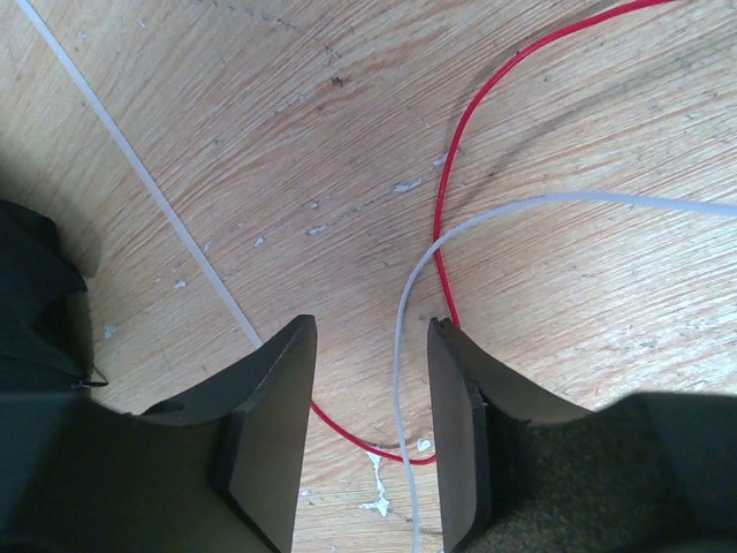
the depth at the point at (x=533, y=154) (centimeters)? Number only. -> 12.5
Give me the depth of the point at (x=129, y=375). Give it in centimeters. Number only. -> 24.3
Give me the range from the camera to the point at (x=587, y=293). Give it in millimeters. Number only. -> 132
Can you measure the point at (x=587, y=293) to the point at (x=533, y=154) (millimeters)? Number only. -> 44
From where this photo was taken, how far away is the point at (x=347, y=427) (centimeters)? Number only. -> 19.2
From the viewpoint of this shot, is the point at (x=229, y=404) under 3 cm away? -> no
